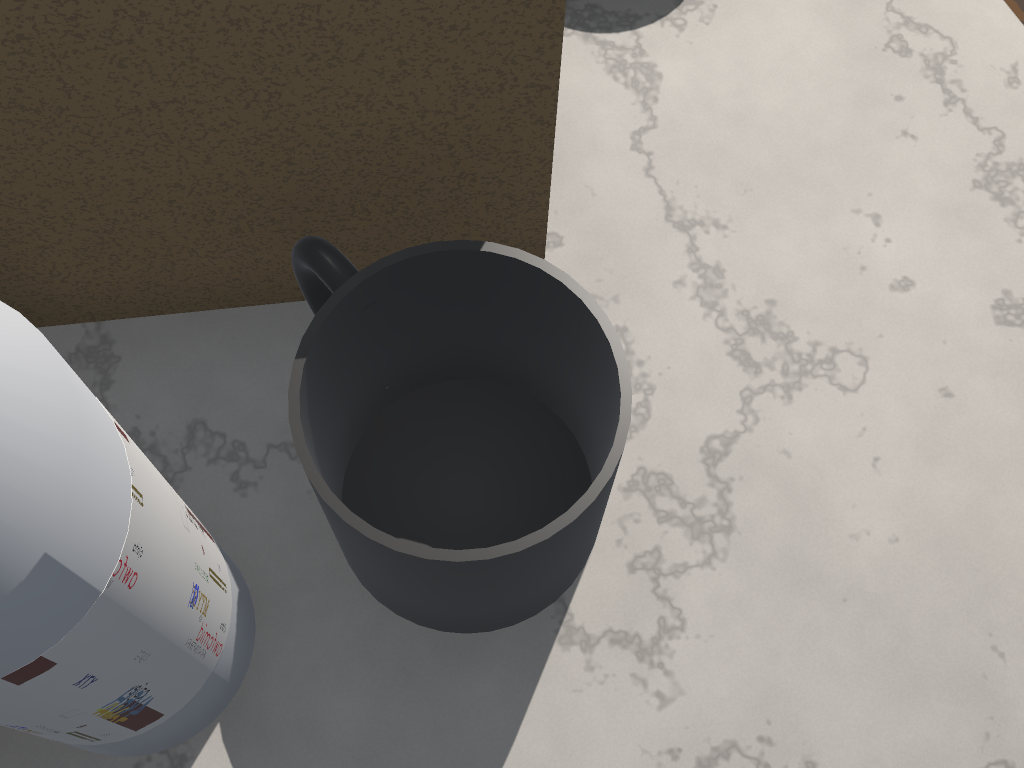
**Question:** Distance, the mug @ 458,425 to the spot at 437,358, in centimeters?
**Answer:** 2.8 centimeters

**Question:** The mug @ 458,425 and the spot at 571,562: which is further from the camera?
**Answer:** The mug @ 458,425

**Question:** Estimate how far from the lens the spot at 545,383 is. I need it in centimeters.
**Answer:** 41.6 centimeters

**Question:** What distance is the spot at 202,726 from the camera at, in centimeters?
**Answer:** 39.2 centimeters

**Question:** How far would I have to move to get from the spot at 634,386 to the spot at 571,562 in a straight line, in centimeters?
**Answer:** 8.9 centimeters

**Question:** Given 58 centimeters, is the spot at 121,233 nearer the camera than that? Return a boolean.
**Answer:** True

